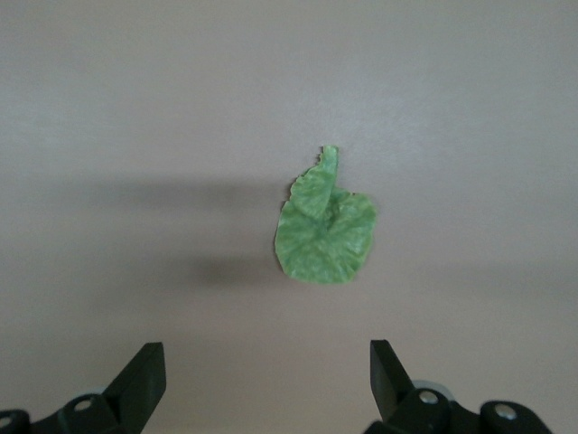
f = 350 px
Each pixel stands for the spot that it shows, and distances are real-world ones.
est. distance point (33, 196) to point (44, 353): 19.4 cm
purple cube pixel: not in this picture
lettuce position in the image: (325, 230)
